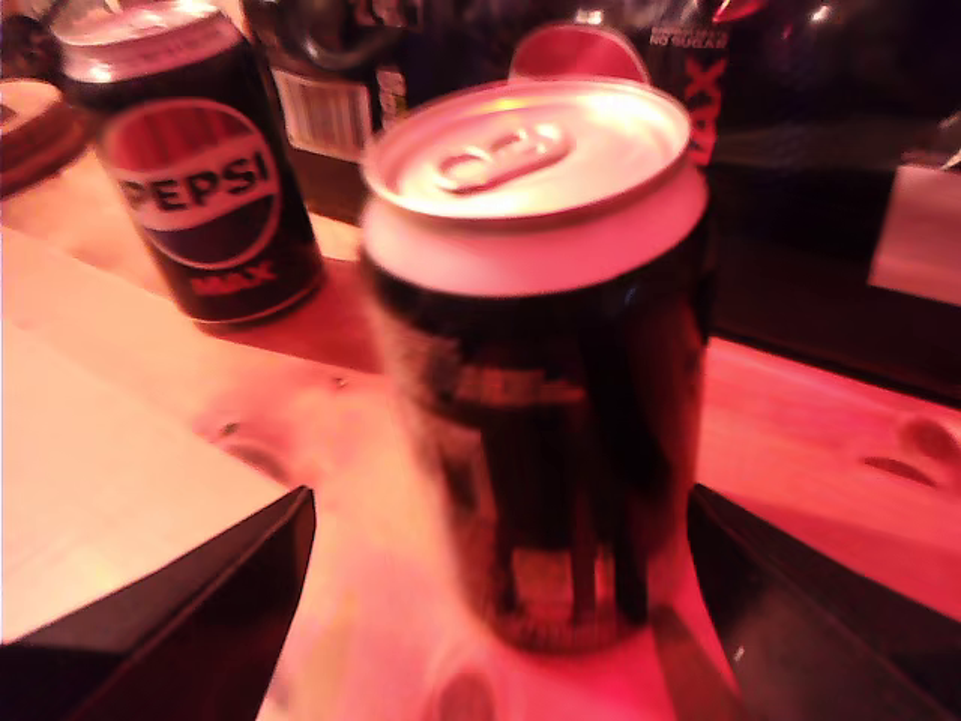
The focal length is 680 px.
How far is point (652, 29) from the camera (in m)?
0.201
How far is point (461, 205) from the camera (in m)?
0.104
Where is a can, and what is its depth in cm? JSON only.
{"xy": [538, 266], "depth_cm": 9.9}
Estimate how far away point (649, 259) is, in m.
0.102
